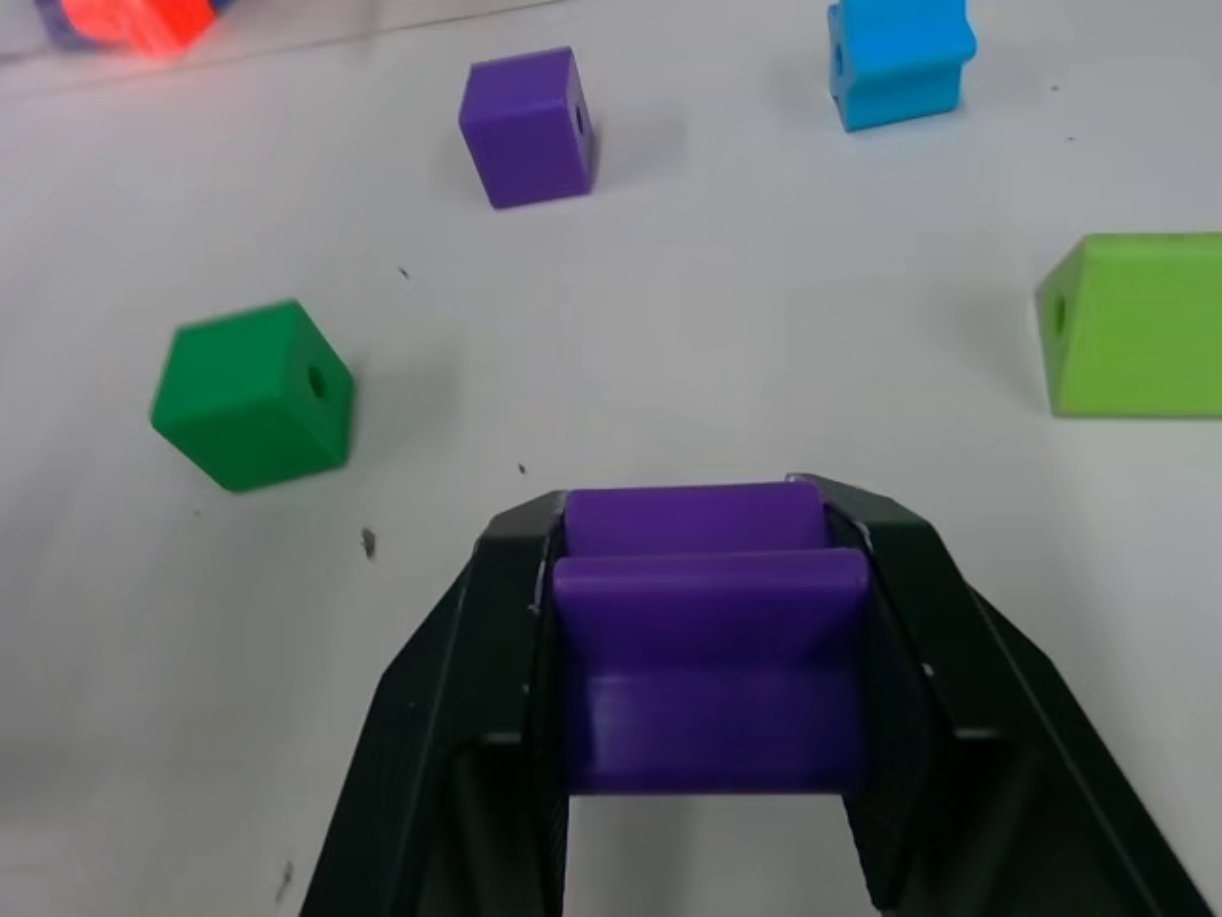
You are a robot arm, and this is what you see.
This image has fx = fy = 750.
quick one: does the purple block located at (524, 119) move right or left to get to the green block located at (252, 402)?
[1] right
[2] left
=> 2
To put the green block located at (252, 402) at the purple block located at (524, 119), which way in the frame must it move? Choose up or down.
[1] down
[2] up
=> 2
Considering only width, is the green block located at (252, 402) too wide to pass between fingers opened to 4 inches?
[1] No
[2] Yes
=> 1
